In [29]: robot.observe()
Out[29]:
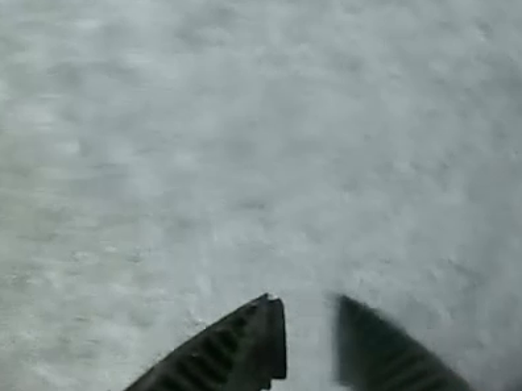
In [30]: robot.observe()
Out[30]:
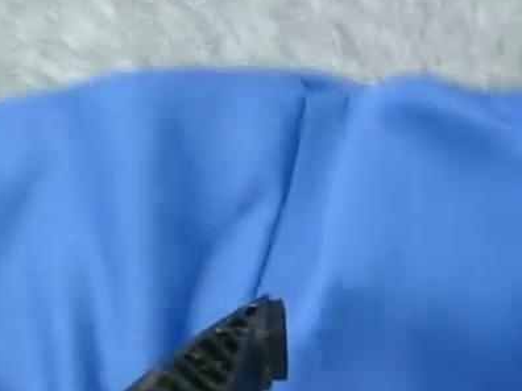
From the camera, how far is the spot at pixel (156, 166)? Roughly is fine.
Depth: 163 mm.
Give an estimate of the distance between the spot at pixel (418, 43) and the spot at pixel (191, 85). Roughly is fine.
That's roughly 62 mm.
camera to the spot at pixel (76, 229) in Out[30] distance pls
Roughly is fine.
Somewhere near 171 mm.
